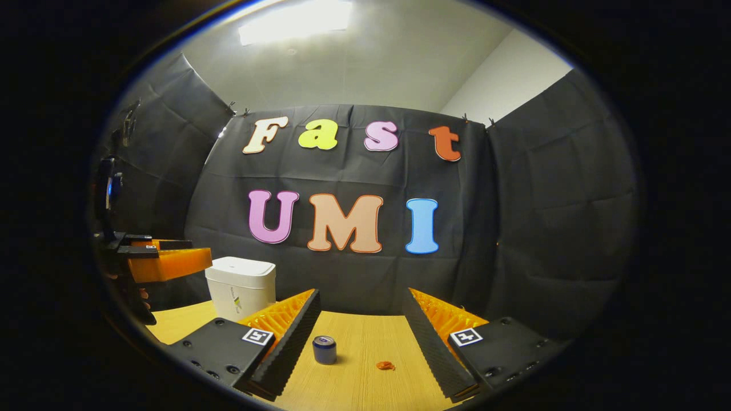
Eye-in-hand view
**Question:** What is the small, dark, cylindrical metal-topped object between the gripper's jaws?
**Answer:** Can

**Question:** How far is the point at <389, 265> from where the picture was taken?
**Answer:** Roughly 0.875 m.

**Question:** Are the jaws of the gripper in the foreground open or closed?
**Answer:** The jaws are open, with a wide gap between them.

**Question:** How much distance separates the camera from the point at <400, 134>?
**Answer:** Roughly 1.038 m.

**Question:** Work out how far the spot at <240, 268> is from the camera's viewpoint.
**Answer:** Roughly 0.486 m.

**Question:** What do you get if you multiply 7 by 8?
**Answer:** 56

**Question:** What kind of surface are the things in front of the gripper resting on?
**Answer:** They are resting on a light wood-coloured tabletop.

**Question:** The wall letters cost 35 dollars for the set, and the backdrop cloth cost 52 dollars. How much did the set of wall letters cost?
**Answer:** 35 dollars

**Question:** What's the camera-distance offset of the point at <381, 189> beyond the can at <324, 349>?
**Answer:** Roughly 0.595 m.

